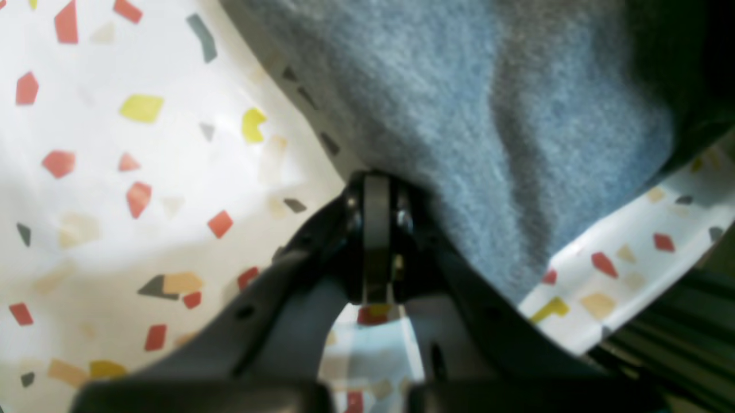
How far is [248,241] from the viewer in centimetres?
11.2

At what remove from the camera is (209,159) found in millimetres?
107

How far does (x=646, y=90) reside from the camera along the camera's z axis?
12.3 centimetres

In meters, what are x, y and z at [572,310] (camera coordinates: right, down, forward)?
(0.081, 0.041, 0.126)

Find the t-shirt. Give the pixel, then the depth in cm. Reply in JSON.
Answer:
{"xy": [460, 114], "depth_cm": 10.8}

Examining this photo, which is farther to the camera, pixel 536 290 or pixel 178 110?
pixel 536 290

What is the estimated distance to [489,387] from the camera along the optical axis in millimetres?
39

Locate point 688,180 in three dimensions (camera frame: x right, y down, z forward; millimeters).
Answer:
(143, -13, 139)

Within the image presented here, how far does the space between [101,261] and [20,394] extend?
5.4cm

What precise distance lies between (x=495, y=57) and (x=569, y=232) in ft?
0.240

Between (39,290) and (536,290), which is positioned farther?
(536,290)

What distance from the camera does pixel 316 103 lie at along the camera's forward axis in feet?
0.363

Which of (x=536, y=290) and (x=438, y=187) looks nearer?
(x=438, y=187)

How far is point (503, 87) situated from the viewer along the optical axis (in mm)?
117

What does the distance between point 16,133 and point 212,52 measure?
65mm

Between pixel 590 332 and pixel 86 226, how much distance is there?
187 mm

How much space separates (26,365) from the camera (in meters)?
0.102

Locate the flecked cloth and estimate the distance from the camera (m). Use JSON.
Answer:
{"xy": [114, 172], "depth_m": 0.101}

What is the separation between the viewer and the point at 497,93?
0.118 metres
